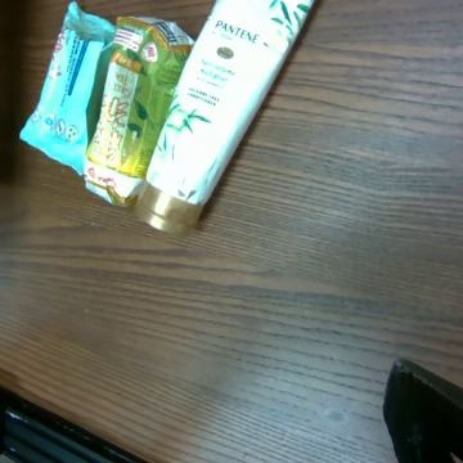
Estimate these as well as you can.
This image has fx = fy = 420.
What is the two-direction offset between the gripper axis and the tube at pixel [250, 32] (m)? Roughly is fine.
right: 0.04 m, up: 0.08 m
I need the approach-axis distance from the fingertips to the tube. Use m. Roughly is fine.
around 0.24 m
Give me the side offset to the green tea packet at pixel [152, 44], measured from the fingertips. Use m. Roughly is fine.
left: 0.02 m
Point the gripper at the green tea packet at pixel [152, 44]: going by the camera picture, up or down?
up
